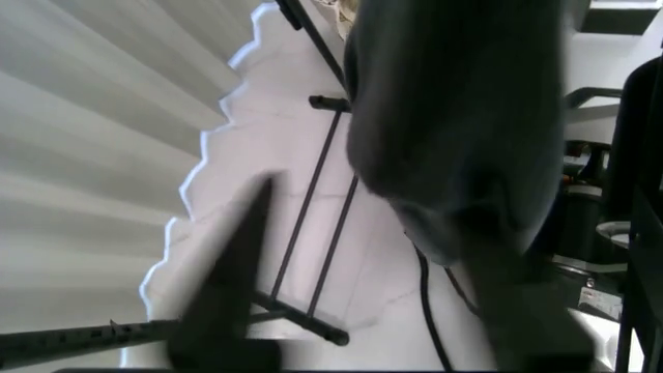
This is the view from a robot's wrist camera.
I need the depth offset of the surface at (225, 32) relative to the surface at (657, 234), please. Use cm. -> Roughly 104.7 centimeters
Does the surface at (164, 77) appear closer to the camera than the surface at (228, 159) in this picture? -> Yes
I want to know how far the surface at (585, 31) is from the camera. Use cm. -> Roughly 95.0 centimeters
